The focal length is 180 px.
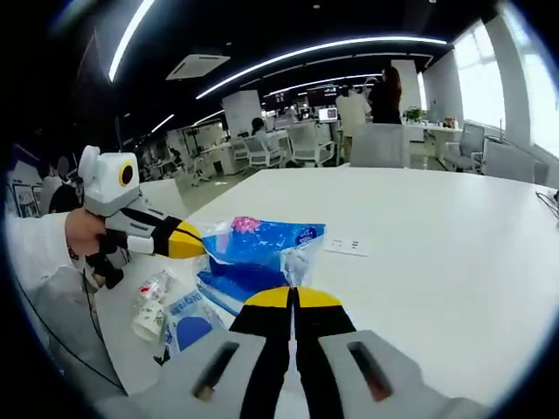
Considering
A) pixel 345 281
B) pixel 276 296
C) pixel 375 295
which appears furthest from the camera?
pixel 345 281

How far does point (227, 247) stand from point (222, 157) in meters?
4.453

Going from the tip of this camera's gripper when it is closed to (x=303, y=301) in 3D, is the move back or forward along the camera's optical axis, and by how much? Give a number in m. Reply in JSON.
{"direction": "back", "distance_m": 0.041}

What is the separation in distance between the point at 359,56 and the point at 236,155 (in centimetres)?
441.0

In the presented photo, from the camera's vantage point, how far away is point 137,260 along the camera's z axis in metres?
0.498

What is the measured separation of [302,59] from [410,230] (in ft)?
17.705

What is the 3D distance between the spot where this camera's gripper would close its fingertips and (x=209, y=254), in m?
0.110

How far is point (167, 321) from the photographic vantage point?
0.862 ft

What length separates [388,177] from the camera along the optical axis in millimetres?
707

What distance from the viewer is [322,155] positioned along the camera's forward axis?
2.684 metres

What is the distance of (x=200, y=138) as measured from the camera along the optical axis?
496.0cm

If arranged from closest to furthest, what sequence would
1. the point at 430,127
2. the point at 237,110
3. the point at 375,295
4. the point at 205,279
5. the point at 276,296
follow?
the point at 276,296
the point at 205,279
the point at 375,295
the point at 430,127
the point at 237,110

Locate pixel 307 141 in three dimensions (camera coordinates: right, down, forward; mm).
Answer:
(305, -1027, 2899)

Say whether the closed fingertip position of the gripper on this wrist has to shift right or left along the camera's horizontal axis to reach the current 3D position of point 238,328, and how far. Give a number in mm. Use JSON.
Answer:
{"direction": "left", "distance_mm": 31}

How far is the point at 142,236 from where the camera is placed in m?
0.146

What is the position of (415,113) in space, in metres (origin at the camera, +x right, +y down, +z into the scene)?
(2.219, -1.600, 2.365)

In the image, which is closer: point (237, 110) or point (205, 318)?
point (205, 318)

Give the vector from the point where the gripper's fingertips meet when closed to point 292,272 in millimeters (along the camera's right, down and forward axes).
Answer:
(-9, -8, -7)

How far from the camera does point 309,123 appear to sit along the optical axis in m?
2.676

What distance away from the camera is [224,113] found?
5.104 metres

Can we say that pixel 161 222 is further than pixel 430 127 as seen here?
No

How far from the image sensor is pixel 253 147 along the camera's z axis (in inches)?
115.45

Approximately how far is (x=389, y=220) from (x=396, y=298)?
0.254 metres

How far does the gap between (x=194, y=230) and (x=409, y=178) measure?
79.0 centimetres

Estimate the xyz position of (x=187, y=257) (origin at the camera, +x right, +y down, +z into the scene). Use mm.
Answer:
(-112, 58, 176)

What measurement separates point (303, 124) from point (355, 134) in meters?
1.628

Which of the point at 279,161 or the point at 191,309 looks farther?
the point at 279,161
